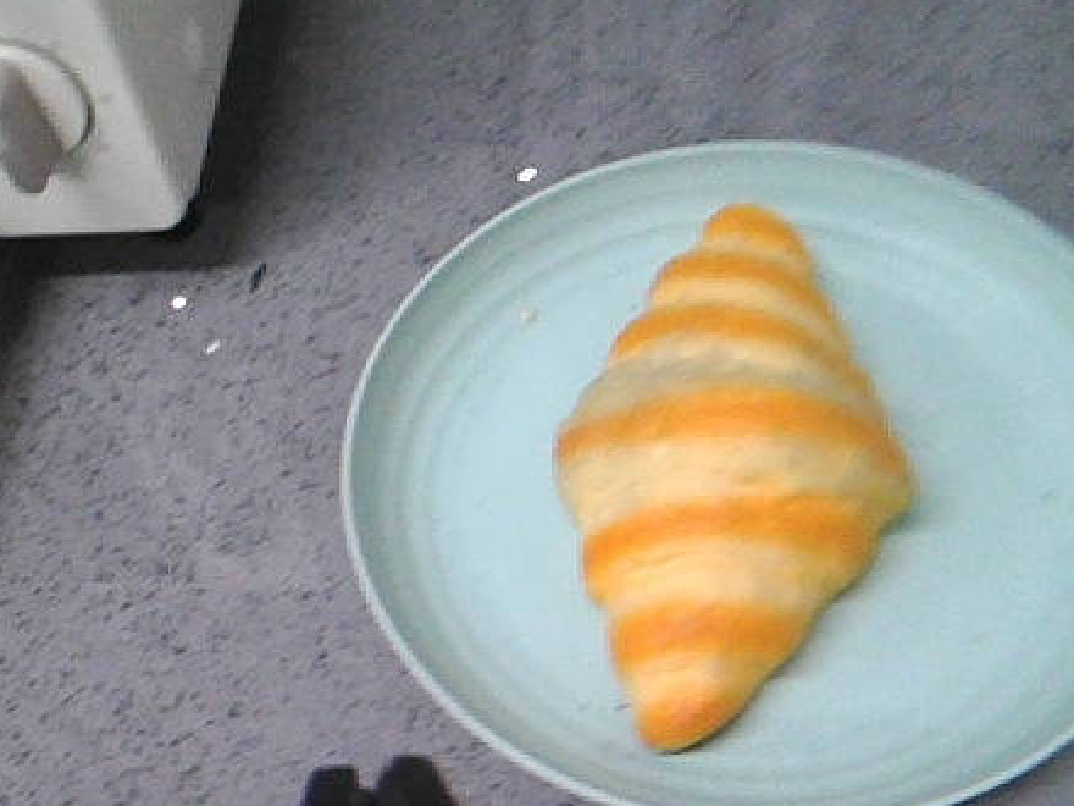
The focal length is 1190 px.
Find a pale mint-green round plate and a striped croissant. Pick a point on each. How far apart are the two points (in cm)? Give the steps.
Pale mint-green round plate: pixel (999, 616), depth ≈ 28.8 cm
Striped croissant: pixel (733, 475), depth ≈ 27.2 cm
Difference in the image plane ≈ 7.6 cm
Depth difference = 28.8 − 27.2 = 1.6 cm
Straight-line distance = √(difference in the image plane² + depth difference²) = √(7.6² + 1.6²) = 7.8 cm
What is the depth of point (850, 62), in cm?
39.7
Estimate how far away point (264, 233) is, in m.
0.40
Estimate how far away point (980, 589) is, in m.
0.29
